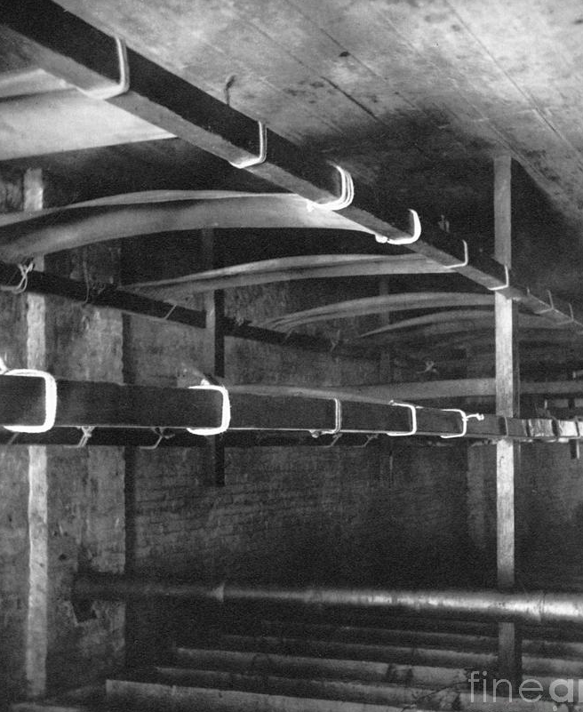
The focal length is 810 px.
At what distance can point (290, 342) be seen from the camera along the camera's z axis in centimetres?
561

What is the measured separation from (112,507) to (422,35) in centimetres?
278

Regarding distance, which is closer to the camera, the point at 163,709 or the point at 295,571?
the point at 163,709

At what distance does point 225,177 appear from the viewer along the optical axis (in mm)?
4173

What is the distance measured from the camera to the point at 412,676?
11.9 ft

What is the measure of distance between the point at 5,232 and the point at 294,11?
1.32 m

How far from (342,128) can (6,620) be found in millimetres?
2601

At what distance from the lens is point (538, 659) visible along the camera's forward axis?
3695mm

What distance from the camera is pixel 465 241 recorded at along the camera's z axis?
272 centimetres

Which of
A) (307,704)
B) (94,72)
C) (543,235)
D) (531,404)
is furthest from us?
(531,404)

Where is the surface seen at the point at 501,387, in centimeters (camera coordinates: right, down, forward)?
(96, 14, 370)

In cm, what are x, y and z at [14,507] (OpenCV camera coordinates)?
(-126, 69, 372)

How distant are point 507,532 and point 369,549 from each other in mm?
3519

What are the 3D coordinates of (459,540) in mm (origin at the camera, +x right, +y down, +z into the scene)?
(1753, 1934, 8483)

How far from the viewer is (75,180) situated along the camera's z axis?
394 cm

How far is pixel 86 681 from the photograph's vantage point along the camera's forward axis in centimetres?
396

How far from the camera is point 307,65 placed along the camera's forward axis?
107 inches

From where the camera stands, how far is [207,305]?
4346 millimetres

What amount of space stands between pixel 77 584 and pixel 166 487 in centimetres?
89

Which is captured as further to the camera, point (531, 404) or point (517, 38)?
point (531, 404)

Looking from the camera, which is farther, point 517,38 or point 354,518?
point 354,518

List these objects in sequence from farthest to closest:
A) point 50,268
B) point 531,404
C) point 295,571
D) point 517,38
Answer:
point 531,404, point 295,571, point 50,268, point 517,38

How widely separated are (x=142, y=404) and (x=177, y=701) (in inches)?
79.8
